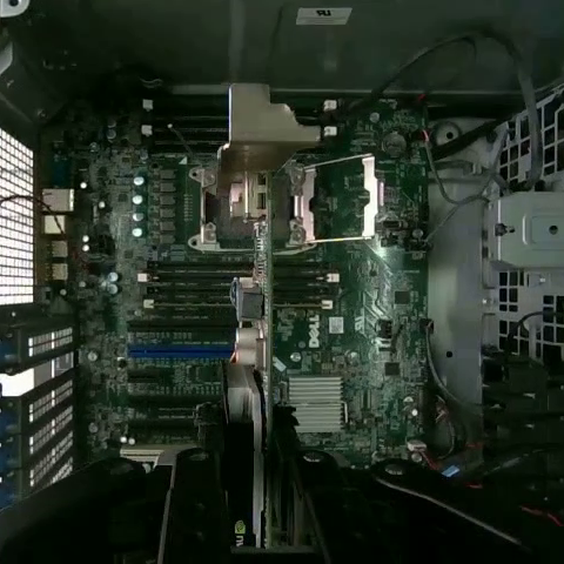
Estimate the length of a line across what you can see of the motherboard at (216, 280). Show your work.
True size: about 30.0 cm
Edge pixels: (50, 279), (426, 282)
Apparent size = sqrt((426 - 50)^2 + (282 - 279)^2) = 376 px
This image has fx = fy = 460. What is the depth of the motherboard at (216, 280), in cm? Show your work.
Depth = focal length * true size / apparent size = 460 * 30.0 / 376 = 36.7 cm
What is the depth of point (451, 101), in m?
0.376
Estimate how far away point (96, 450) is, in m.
0.376
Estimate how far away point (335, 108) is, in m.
0.357
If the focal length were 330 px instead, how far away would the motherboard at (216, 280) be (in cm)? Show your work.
Depth = focal length * true size / apparent size = 330 * 30.0 / 376 = 26.3 cm
